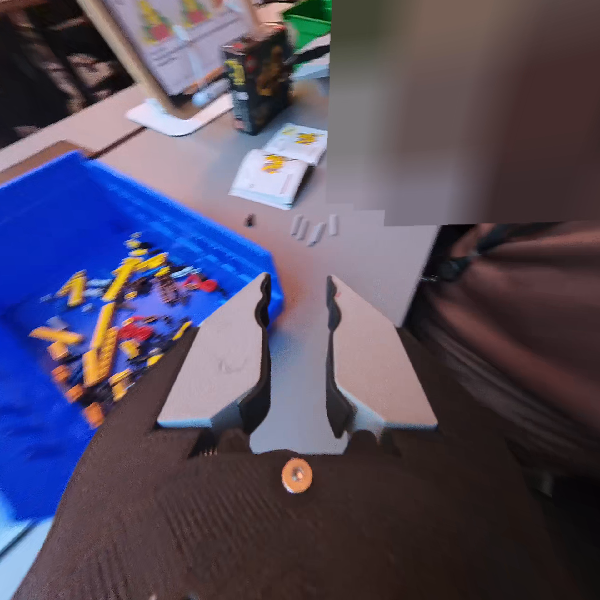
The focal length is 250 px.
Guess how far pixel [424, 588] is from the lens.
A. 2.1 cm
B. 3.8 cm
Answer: B.
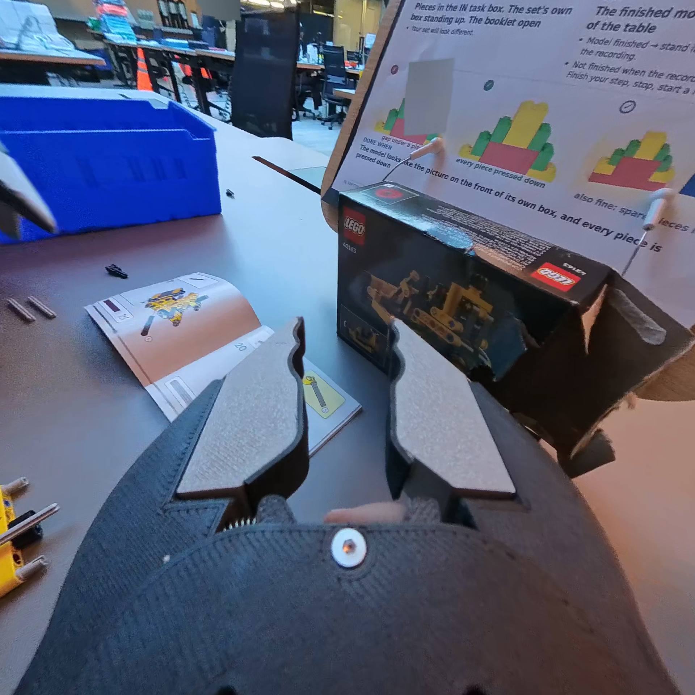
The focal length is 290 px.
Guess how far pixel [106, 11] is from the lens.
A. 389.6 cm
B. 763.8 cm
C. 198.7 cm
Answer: A.
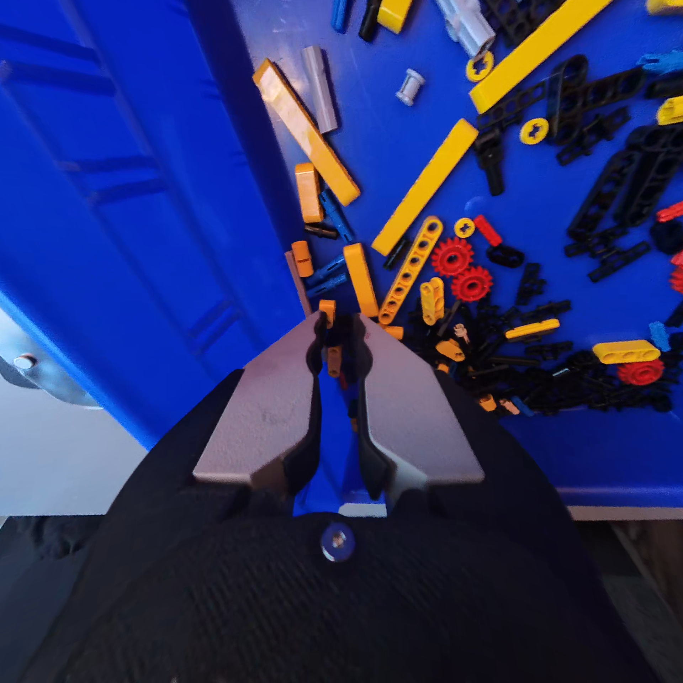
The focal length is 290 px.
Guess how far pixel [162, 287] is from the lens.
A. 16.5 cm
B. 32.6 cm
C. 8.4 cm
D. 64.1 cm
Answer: C.
